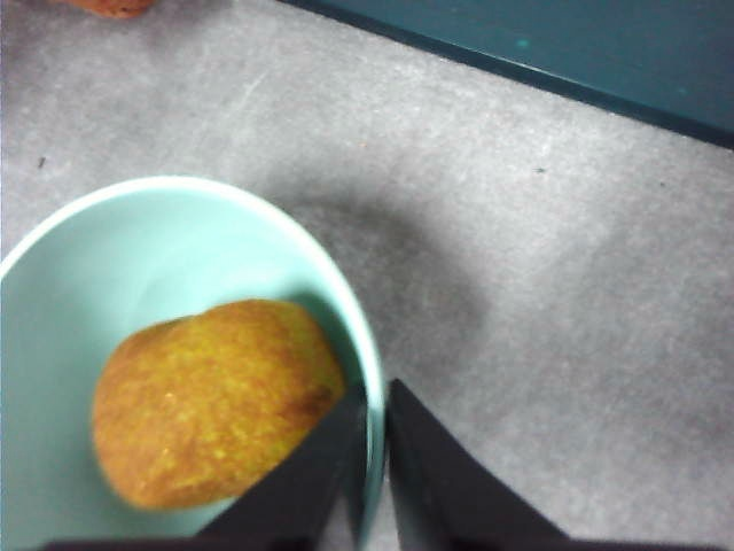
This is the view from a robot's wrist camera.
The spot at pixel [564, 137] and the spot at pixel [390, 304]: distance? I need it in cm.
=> 7.6
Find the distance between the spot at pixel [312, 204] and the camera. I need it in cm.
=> 18.1
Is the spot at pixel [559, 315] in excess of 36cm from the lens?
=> Nope.
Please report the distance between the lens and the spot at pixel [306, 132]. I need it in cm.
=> 18.6
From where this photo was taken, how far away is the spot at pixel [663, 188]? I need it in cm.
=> 15.3
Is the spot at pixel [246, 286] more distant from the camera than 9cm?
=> Yep.
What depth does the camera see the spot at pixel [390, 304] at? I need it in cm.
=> 16.8
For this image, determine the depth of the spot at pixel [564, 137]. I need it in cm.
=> 16.2
